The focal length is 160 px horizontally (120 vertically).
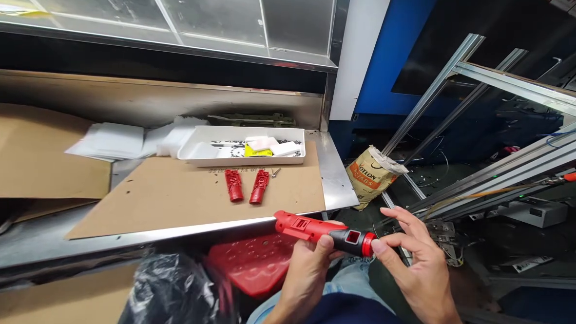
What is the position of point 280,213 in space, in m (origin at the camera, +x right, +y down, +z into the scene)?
(-0.008, 0.109, 0.283)

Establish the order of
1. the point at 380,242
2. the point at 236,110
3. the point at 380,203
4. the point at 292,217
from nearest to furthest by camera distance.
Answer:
the point at 380,242 < the point at 292,217 < the point at 236,110 < the point at 380,203

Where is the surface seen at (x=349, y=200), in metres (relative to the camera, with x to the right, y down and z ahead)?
(0.205, 0.179, 0.526)

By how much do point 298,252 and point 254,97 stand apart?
713 millimetres

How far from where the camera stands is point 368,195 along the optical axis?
1050 mm

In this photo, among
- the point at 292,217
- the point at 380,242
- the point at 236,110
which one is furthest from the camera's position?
the point at 236,110

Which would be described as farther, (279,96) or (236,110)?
(236,110)

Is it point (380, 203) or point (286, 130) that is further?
point (380, 203)

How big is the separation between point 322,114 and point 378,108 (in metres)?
0.31

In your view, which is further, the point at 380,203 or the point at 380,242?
the point at 380,203

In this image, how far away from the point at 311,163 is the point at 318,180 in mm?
111

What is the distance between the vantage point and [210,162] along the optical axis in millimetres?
715

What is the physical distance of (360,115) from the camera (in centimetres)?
85.4

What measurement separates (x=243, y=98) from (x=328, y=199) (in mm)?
615

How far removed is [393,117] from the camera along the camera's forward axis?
32.79 inches

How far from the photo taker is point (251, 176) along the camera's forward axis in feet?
2.11

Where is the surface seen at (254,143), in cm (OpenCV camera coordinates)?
(-11.8, -9.5, 71.2)

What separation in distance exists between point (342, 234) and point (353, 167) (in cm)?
94.8

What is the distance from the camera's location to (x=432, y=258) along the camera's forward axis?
4.98 inches

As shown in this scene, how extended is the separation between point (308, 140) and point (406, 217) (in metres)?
0.66

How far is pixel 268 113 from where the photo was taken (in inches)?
29.37

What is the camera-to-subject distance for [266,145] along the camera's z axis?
0.71 metres

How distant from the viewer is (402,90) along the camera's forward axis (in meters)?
0.67
